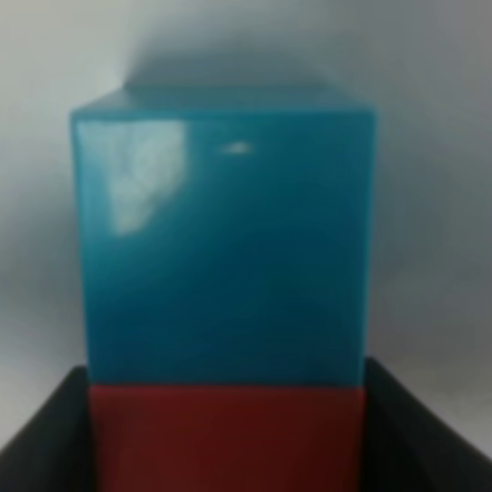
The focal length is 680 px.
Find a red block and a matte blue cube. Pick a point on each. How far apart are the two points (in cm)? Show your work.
Red block: at (191, 439), depth ≈ 11.1 cm
Matte blue cube: at (223, 199), depth ≈ 10.0 cm
Gap in the image plane ≈ 3.9 cm
Depth gap = 11.1 - 10.0 = 1.1 cm
Straight-line distance = √(gap in the image plane² + depth gap²) = √(3.9² + 1.1²) = 4.1 cm
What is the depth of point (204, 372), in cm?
10.7
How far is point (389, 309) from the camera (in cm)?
14.8
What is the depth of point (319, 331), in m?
0.105
